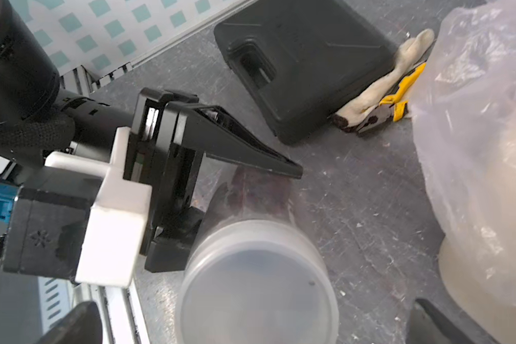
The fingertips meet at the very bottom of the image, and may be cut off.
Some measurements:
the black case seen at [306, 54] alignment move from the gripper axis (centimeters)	right: 6.8, down: 3.8
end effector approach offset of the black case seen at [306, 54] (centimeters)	42.6
